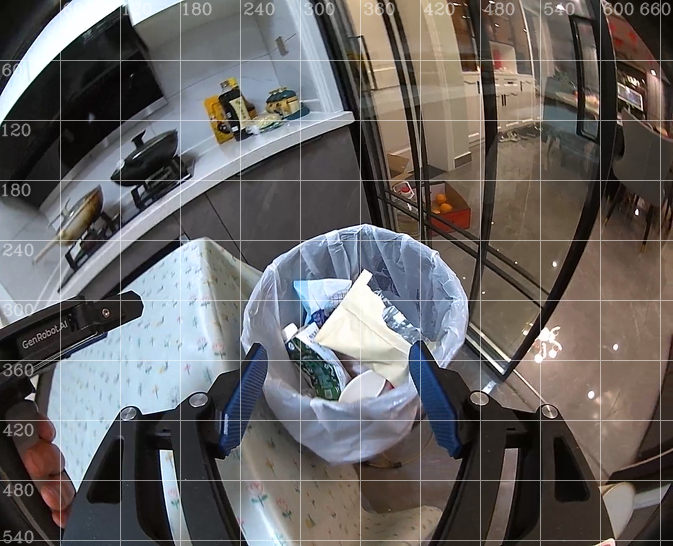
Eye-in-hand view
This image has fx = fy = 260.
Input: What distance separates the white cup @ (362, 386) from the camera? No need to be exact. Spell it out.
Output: Thirty-three centimetres
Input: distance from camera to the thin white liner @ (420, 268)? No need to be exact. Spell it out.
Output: Thirty-three centimetres
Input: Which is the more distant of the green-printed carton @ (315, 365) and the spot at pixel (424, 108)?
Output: The spot at pixel (424, 108)
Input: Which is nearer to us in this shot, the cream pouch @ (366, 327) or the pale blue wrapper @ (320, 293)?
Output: The cream pouch
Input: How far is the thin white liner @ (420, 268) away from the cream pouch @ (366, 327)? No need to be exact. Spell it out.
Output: Eleven centimetres
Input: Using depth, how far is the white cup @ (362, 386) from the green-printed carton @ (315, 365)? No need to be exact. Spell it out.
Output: Seven centimetres
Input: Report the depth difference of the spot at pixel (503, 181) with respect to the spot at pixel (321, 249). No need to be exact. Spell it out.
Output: Ten centimetres
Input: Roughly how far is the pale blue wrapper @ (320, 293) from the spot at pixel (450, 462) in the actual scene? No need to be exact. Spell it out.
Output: Seventy-eight centimetres
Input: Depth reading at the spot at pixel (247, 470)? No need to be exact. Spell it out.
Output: Eighteen centimetres
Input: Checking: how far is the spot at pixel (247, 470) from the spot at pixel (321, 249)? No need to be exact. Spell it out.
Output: Twenty-nine centimetres
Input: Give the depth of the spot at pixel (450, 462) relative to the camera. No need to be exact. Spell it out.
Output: Sixty-seven centimetres
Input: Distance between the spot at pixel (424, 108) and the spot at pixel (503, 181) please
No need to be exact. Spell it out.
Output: Twenty-seven centimetres
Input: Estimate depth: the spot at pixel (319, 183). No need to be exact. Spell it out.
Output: Eighty-four centimetres
